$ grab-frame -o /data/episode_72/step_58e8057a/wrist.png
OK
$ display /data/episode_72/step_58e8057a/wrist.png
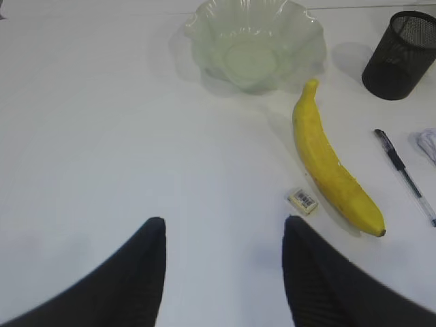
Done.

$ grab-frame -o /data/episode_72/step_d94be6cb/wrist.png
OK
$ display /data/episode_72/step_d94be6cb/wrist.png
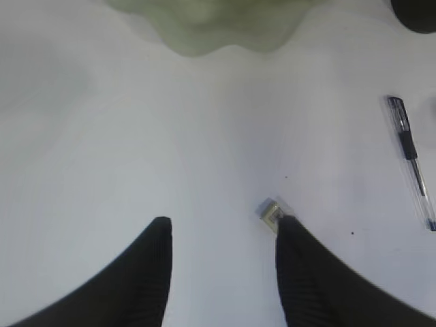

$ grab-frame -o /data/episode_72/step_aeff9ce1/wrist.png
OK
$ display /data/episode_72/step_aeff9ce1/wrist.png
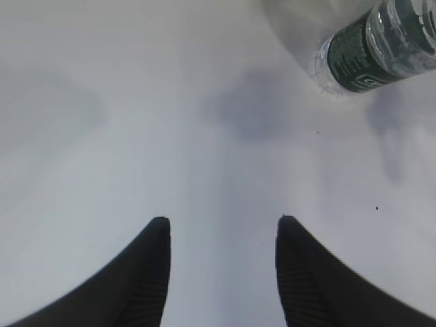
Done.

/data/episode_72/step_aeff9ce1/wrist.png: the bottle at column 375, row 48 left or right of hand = Right
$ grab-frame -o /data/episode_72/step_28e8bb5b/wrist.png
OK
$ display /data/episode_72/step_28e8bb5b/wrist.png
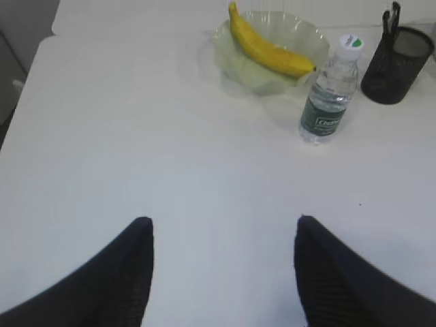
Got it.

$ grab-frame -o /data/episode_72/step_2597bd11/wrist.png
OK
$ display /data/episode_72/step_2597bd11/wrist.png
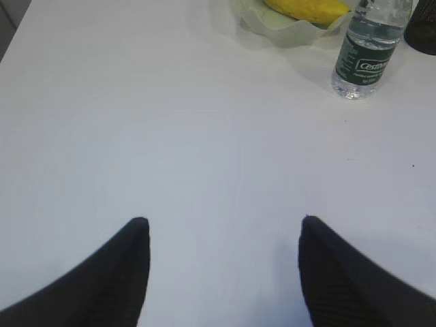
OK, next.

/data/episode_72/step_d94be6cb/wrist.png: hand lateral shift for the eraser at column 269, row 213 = Right by 2 inches
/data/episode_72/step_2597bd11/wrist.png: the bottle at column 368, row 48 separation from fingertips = 14 inches
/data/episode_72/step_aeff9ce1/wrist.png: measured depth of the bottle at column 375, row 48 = 9 inches
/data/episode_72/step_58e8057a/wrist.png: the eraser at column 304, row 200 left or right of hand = Right
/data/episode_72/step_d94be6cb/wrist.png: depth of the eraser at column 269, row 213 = 13 inches
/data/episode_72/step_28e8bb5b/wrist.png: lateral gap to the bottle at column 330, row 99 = Right by 6 inches
